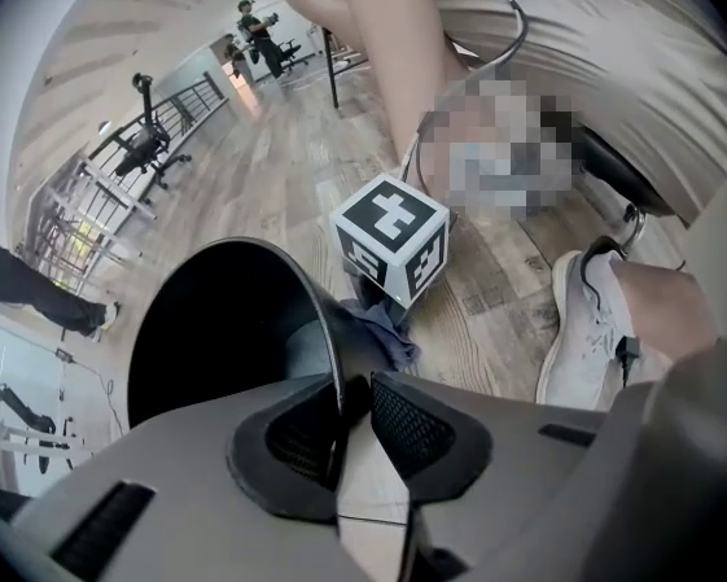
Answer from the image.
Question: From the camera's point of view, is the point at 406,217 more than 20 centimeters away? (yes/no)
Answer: no

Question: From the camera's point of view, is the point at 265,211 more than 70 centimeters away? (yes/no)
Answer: no

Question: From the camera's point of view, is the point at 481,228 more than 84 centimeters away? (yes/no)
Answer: no

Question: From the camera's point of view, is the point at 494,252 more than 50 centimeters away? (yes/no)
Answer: no

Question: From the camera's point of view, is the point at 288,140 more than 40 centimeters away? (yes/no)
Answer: yes

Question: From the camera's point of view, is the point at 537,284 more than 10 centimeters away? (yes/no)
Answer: yes

